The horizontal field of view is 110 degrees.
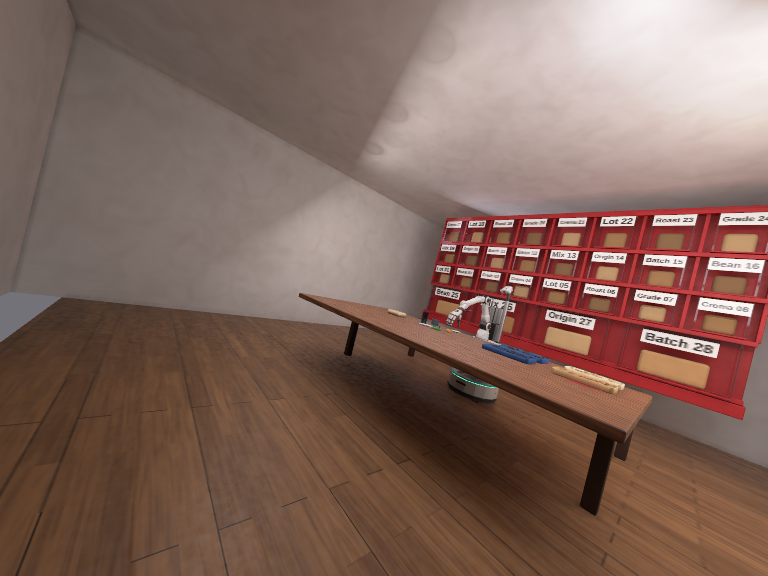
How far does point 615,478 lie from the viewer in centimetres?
229.7

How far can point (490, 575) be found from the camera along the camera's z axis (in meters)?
1.175

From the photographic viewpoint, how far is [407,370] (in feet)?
13.074

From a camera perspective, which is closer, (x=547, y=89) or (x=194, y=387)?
(x=194, y=387)

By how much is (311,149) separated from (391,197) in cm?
217.4

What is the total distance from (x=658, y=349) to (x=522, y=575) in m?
3.648

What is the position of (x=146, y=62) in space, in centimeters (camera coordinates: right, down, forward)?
(-314.8, -298.8, 356.7)

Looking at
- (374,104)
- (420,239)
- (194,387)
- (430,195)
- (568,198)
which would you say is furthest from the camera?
(420,239)

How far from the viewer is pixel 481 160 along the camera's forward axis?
3929 mm

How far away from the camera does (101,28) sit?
3136 millimetres

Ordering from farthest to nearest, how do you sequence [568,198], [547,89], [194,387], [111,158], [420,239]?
[420,239]
[568,198]
[111,158]
[547,89]
[194,387]

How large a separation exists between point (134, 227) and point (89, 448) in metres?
3.601

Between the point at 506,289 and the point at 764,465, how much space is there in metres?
4.240

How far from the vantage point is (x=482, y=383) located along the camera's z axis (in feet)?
10.786

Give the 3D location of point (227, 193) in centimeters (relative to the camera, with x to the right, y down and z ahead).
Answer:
(-257.2, -155.3, 442.3)

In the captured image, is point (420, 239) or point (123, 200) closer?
point (123, 200)

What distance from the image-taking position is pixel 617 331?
3733mm

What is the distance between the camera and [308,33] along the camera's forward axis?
2.522m

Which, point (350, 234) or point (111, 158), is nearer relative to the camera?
point (111, 158)

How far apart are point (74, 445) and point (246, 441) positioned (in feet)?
2.509

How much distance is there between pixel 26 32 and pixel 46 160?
1.453 metres

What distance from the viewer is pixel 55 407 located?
1.529m

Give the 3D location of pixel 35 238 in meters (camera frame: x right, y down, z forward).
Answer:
(-4.191, -0.595, 3.237)
